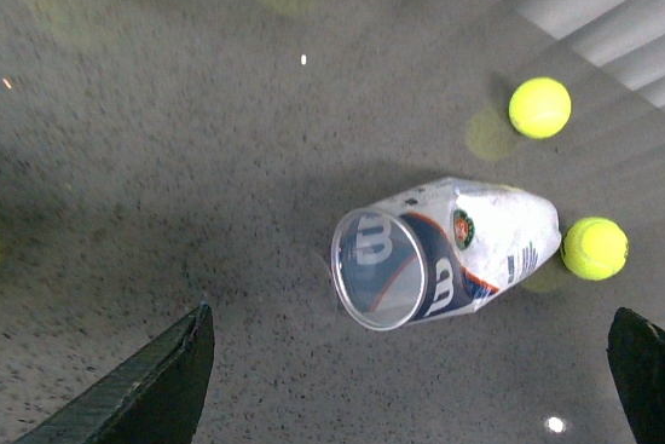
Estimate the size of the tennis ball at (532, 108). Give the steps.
True span ≈ 6.3 cm
Opposite edges: (509, 108), (570, 108)
Span in the image = 570 - 509 = 61 px
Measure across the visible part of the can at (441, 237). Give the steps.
True span ≈ 8.9 cm
Opposite edges: (425, 185), (465, 312)
Span in the image = √((465 - 425)² + (312 - 185)²) = 133 px
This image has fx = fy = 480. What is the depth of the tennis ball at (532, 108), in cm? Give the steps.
Distance from the camera = focal length · true span / span in the image = 480 · 6.3 / 61 = 49.6 cm
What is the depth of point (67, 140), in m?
0.24
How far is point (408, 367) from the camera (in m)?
0.34
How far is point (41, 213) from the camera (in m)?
0.22
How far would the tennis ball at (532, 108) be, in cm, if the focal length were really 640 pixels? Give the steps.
Distance from the camera = focal length · true span / span in the image = 640 · 6.3 / 61 = 66.1 cm
